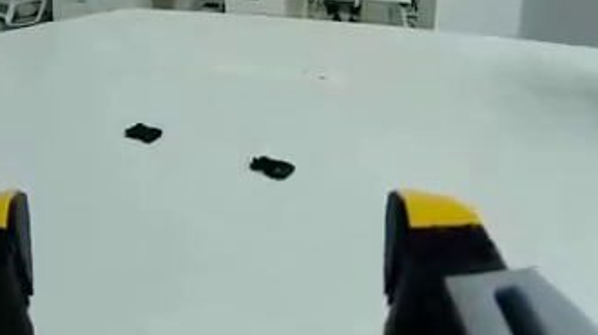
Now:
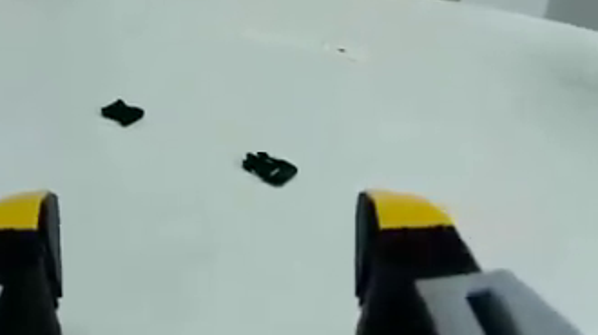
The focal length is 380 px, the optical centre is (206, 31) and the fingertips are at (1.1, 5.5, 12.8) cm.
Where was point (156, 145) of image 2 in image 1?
[172, 157]
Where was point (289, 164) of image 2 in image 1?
[286, 164]
